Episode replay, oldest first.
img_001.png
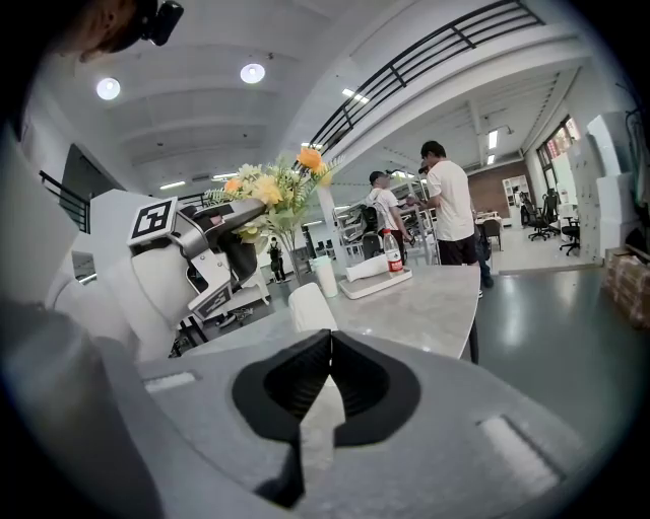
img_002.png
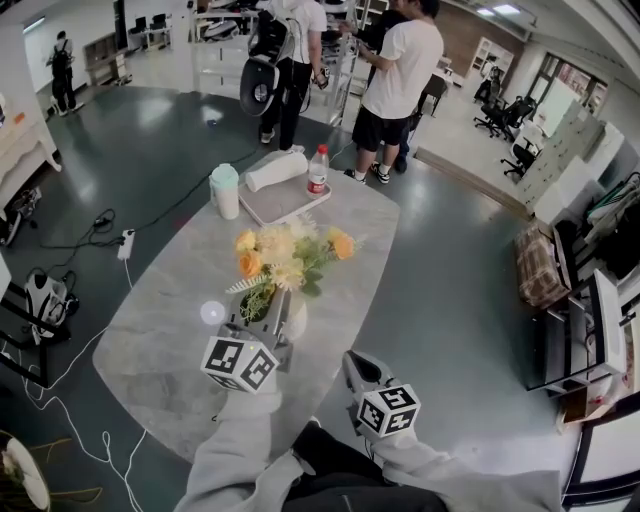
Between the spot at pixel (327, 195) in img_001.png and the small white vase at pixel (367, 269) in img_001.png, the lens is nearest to the small white vase at pixel (367, 269) in img_001.png.
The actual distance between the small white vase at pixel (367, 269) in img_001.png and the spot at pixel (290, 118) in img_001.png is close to 5.55 metres.
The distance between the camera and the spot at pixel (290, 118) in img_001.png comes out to 3.84 metres.
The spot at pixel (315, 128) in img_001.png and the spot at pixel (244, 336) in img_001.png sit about 5.51 metres from each other.
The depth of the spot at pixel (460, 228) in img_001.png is 1.06 metres.
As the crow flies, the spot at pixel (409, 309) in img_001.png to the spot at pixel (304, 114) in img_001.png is 5.53 metres.
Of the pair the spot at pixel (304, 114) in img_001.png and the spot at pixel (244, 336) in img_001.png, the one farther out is the spot at pixel (304, 114) in img_001.png.
